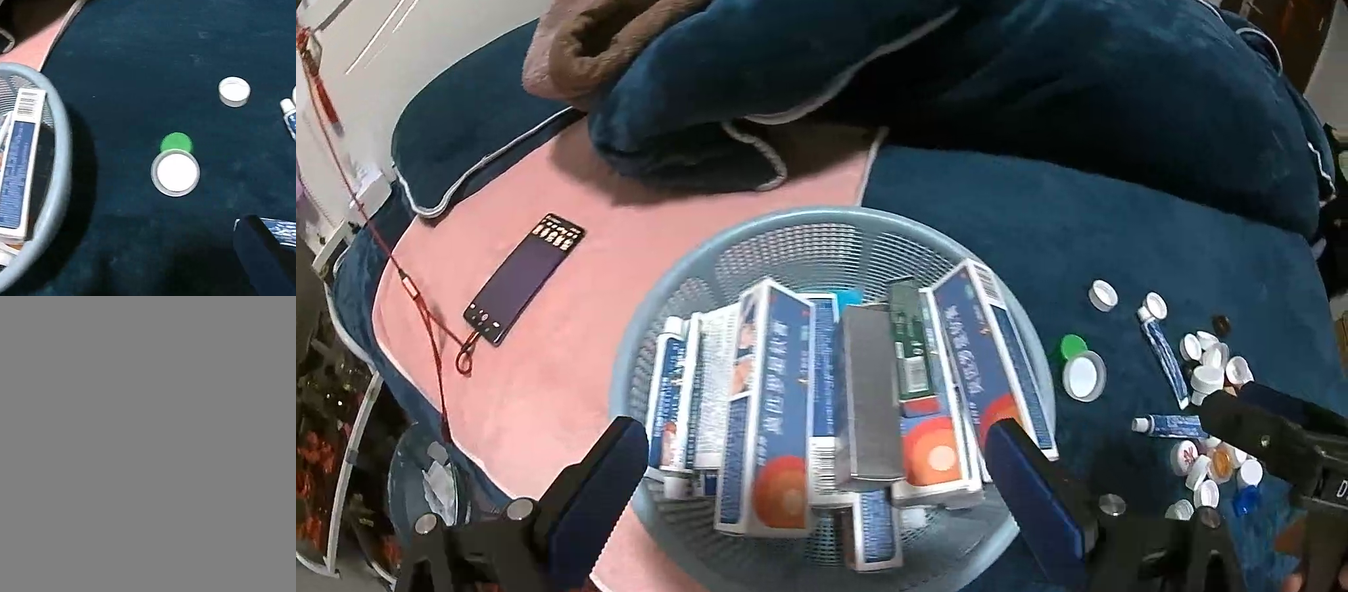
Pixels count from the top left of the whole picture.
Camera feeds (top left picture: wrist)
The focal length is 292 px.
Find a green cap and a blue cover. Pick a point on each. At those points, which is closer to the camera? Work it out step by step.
Green cap: at (175, 143), depth ≈ 25.5 cm
Blue cover: at (209, 27), depth ≈ 31.0 cm
Comparison: 25.5 < 31.0
Answer: green cap
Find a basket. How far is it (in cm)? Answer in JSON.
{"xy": [60, 141], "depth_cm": 21.5}
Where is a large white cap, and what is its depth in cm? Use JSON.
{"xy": [175, 173], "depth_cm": 24.2}
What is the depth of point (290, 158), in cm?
21.2
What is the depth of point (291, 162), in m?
0.211
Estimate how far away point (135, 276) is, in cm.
21.6
